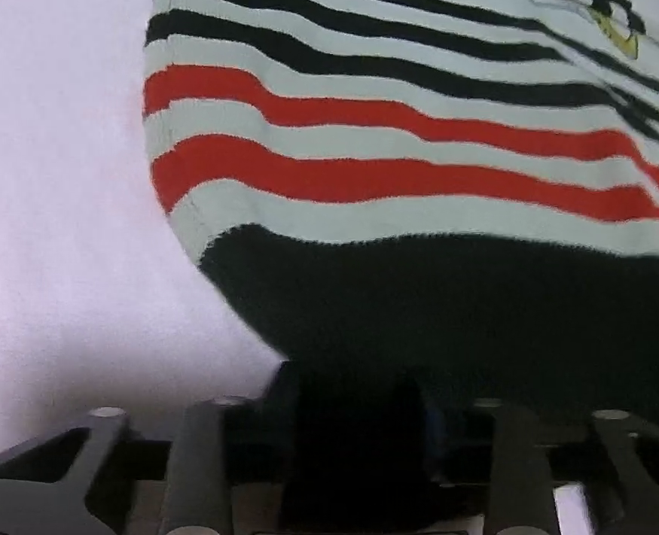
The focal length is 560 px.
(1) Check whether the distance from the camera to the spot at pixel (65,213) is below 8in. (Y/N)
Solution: Y
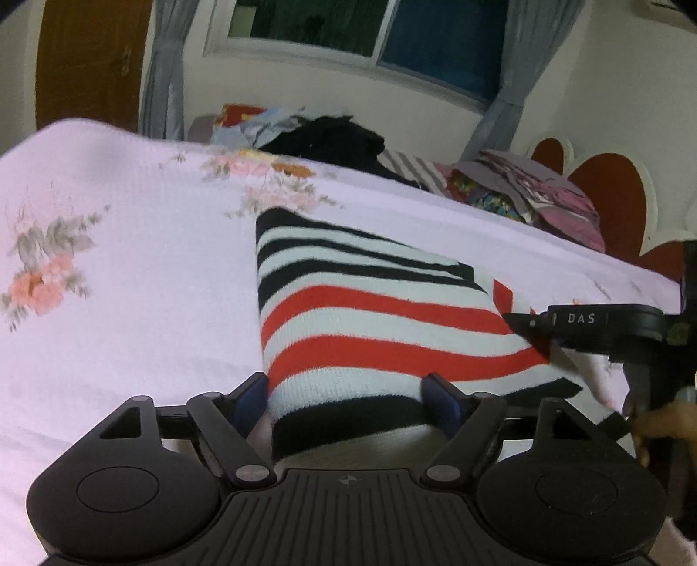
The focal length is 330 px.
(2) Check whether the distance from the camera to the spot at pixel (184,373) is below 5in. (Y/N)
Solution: N
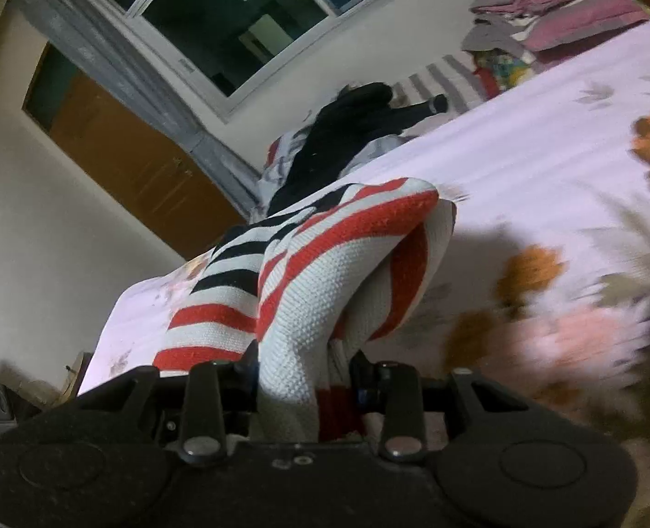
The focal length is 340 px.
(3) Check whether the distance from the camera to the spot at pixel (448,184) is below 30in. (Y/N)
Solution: Y
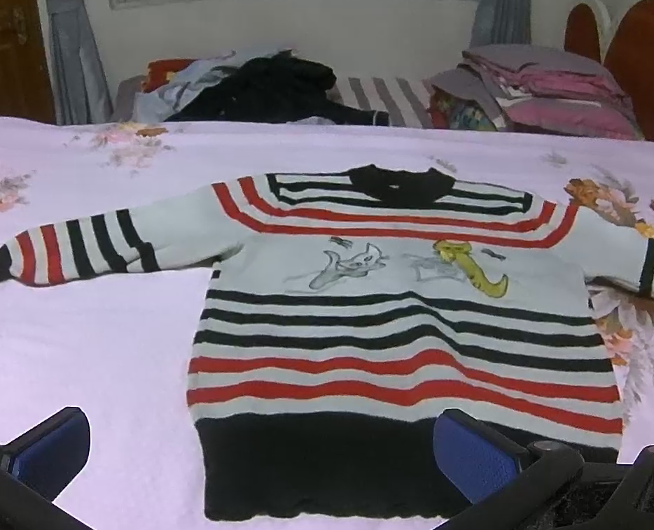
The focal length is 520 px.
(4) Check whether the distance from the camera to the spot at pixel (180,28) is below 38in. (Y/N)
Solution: N
